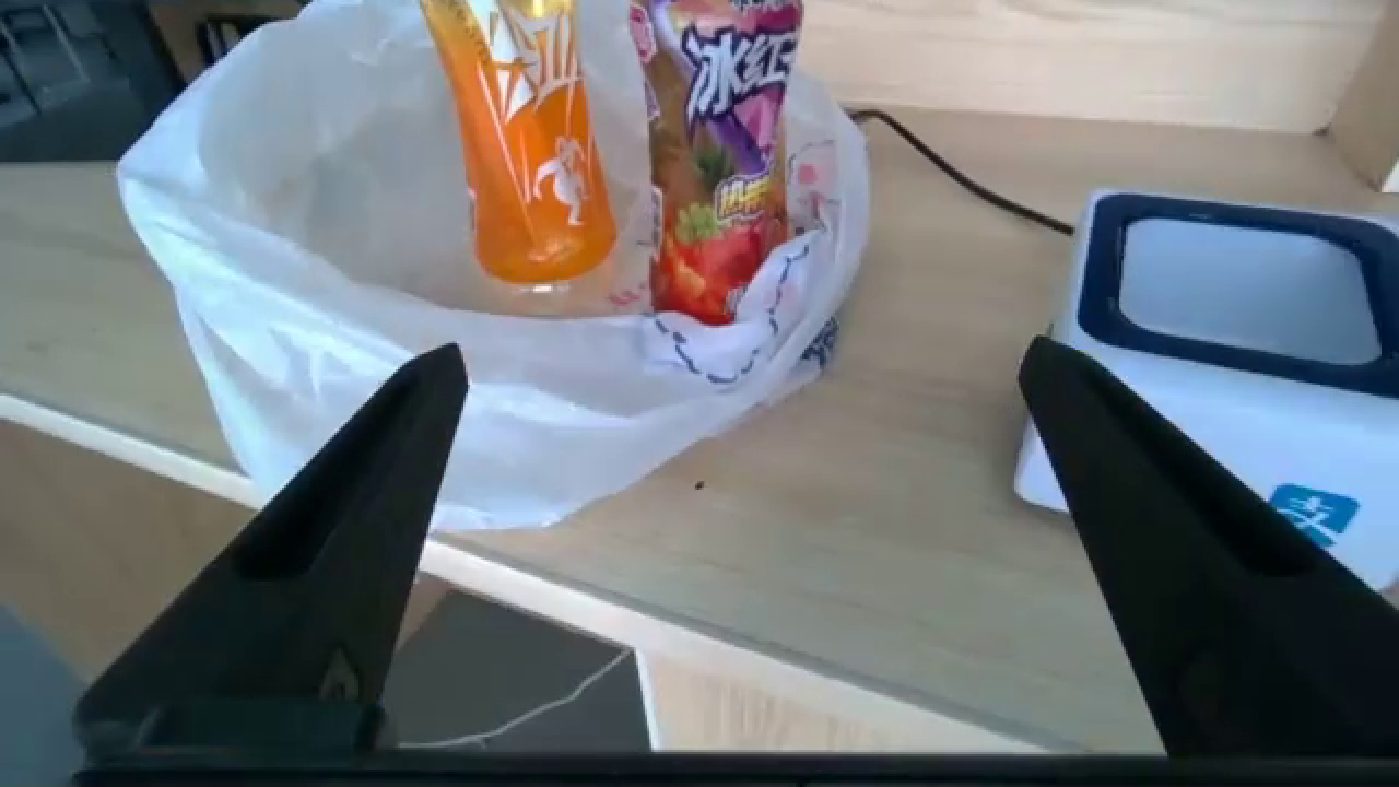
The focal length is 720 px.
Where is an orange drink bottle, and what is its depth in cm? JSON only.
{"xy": [508, 40], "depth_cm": 27.1}
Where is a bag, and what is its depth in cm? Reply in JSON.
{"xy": [294, 175], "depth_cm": 29.5}
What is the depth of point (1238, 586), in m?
0.08
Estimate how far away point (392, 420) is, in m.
0.10
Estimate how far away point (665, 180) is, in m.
0.28
